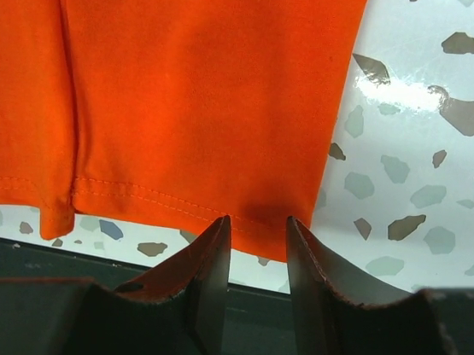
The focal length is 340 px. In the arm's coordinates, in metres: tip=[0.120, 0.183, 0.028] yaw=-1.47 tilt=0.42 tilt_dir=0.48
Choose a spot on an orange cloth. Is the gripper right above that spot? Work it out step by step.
Orange cloth: pixel (207, 79)
Spot straight below the gripper: (262, 207)
Gap right in the image ≈ -0.022 m
Gap up in the image ≈ 0.061 m
Image right, in the arm's axes = (cos(yaw), sin(yaw)) = (cos(-1.47), sin(-1.47)) = (0.101, -0.995)
Image up, in the arm's axes = (-sin(yaw), cos(yaw)) = (0.995, 0.101)
Move = gap right · image right + gap up · image up = -0.022 · (0.101, -0.995) + 0.061 · (0.995, 0.101) = (0.058, 0.028) m
Goal = tip + move = (0.120, 0.183) + (0.058, 0.028) = (0.178, 0.211) m
Distance to move = √(0.058² + 0.028²) = 0.064 m
Lined up (within 0.02 m)? 0.064 ≥ 0.02, so no
